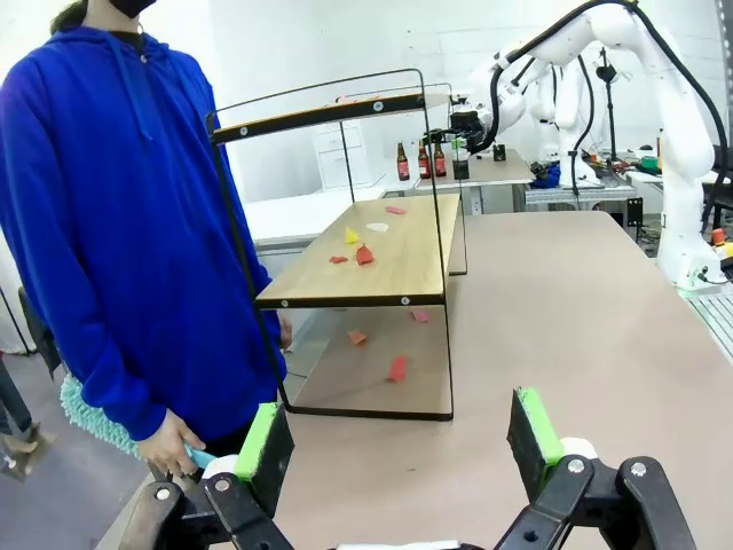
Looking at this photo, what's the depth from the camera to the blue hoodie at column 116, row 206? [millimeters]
494

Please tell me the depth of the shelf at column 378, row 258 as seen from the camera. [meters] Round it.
0.48

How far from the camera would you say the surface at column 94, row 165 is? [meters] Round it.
0.46

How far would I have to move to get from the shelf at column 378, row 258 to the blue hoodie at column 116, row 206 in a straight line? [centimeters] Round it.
37

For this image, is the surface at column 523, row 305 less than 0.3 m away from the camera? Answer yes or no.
no

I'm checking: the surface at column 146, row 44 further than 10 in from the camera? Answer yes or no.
yes

